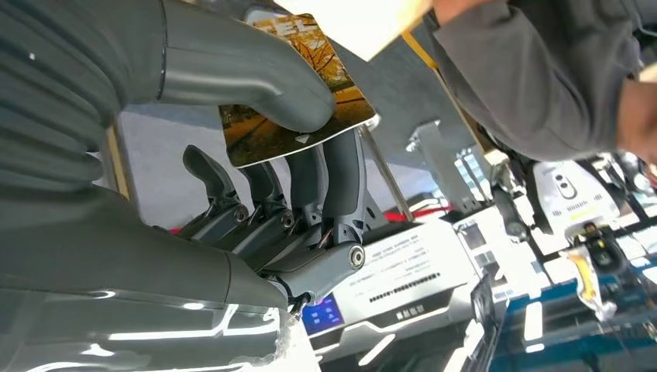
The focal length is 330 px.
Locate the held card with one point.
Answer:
[265,141]

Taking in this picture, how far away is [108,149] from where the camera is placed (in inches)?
30.43

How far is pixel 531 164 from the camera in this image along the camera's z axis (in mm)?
1761

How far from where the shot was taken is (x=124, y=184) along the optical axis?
759 mm

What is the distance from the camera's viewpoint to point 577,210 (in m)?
1.575

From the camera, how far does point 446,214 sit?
139.70 inches

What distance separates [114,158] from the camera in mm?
769
